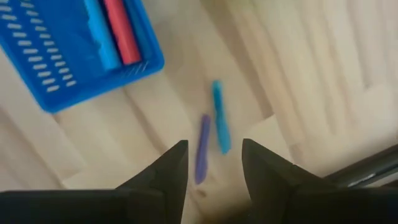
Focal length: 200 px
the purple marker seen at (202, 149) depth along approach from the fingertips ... 0.123 m.
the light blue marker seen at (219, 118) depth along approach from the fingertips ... 0.127 m.
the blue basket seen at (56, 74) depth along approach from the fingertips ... 0.099 m.
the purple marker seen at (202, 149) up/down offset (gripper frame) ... Down 0.075 m.
